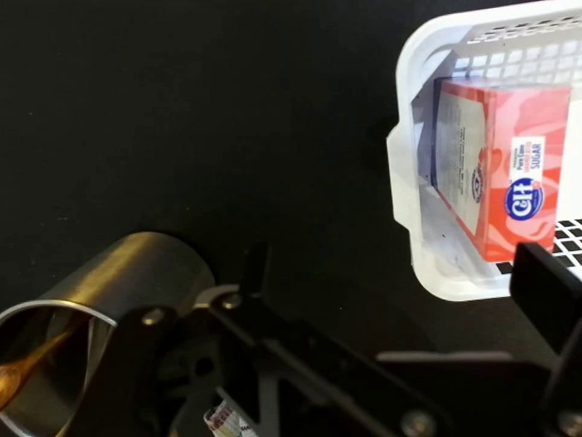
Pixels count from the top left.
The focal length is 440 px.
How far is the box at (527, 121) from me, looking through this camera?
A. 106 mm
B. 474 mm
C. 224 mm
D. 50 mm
C
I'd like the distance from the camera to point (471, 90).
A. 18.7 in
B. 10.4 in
B
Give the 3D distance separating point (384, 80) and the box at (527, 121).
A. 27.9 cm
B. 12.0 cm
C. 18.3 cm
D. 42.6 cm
C
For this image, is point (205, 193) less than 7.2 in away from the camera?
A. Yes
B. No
B
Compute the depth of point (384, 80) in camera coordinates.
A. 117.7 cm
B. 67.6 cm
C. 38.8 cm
C
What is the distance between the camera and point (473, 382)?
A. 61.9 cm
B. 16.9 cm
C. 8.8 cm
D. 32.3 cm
C
